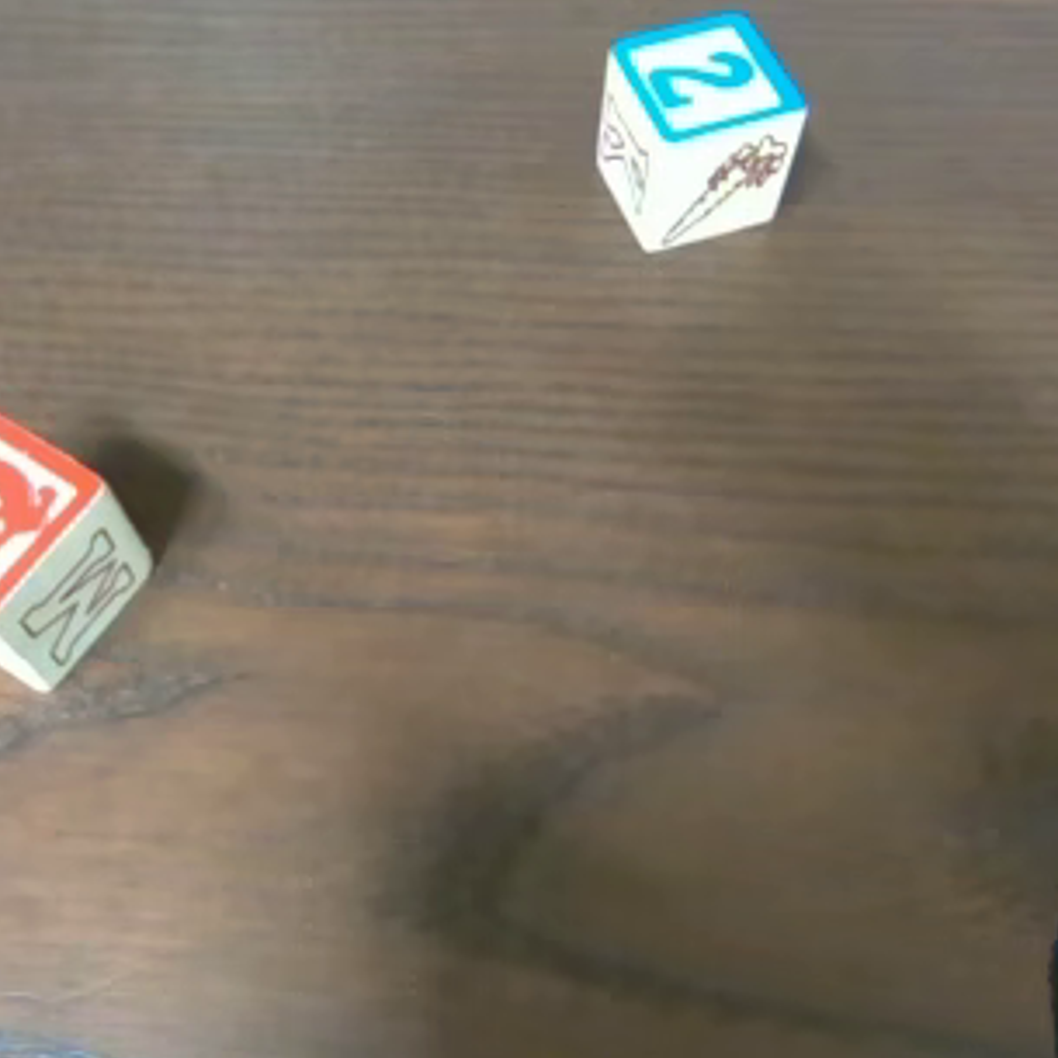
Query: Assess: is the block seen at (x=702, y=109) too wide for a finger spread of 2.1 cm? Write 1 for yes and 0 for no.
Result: 1
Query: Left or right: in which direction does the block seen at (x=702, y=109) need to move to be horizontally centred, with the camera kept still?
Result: left
